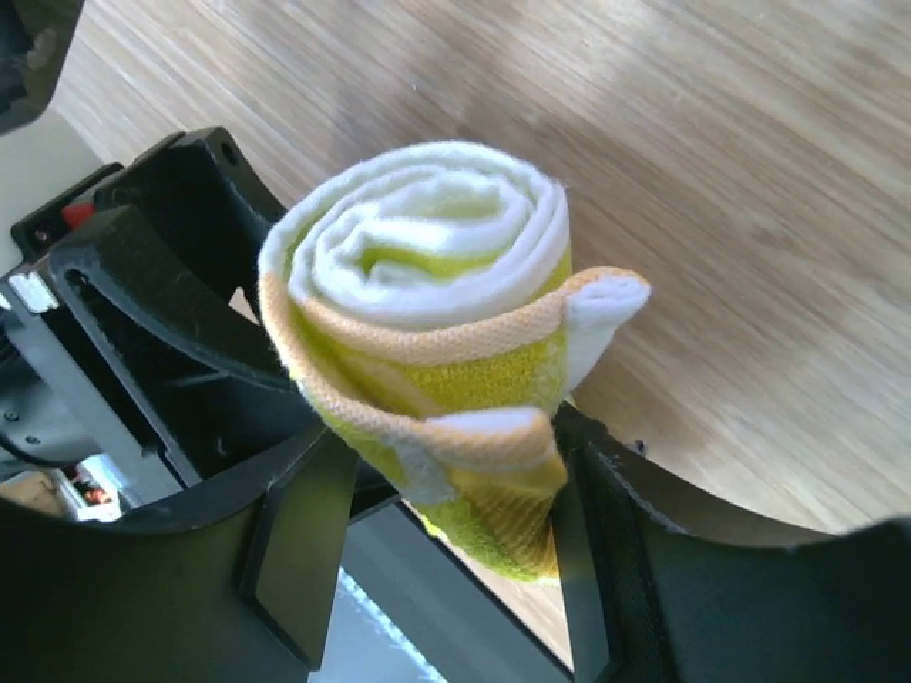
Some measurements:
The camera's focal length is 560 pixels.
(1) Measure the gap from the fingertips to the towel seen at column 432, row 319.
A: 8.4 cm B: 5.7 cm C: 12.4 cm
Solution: B: 5.7 cm
